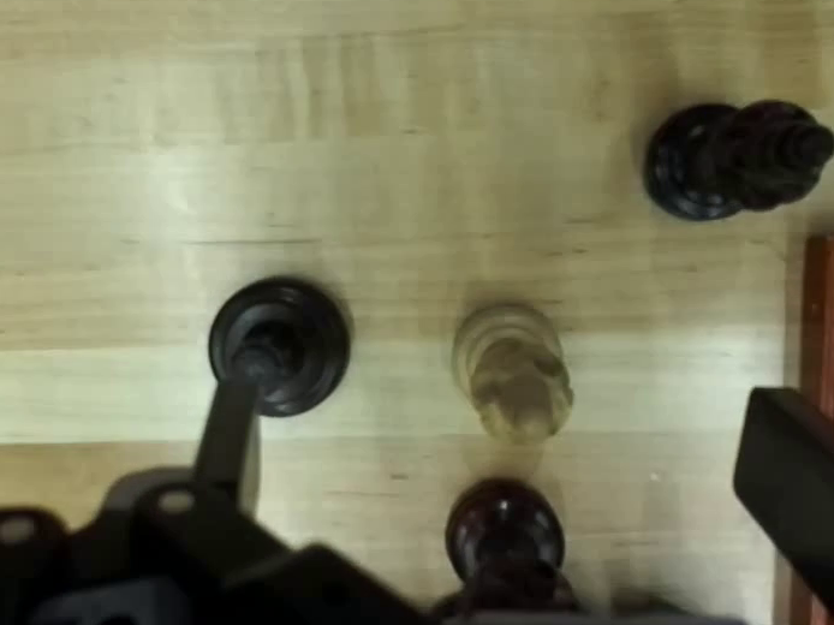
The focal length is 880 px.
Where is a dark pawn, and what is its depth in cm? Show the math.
Position in the image: (733, 158)
Endpoints: (736, 108), (742, 208)
Apparent size = √((742 - 736)² + (208 - 108)²) = 100 px
Actual size ≈ 1.9 cm
Distance = focal length × actual size / apparent size = 880 × 1.9 / 100 = 16.7 cm
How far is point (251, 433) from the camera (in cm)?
13.7
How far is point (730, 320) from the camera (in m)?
0.22
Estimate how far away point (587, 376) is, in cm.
22.6
